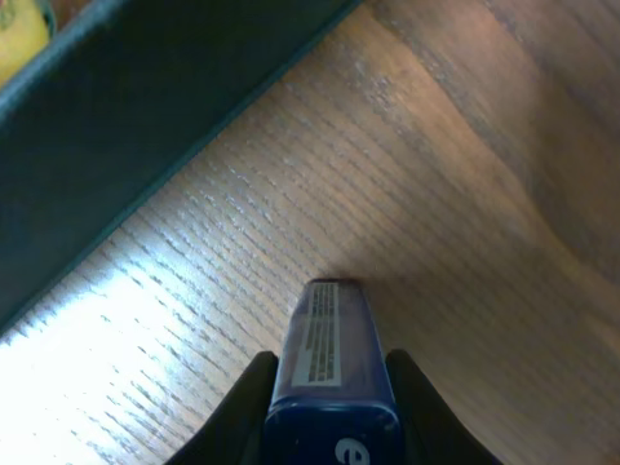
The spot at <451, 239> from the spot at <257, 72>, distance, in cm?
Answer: about 8.0 centimetres
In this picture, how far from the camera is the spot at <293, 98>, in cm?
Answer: about 13.2 centimetres
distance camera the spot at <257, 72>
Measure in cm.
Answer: about 11.7 centimetres
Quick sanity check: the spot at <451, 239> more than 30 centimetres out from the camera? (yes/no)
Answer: no
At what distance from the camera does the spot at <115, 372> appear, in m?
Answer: about 0.141 metres
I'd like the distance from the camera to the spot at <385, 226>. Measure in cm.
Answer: about 13.7 centimetres
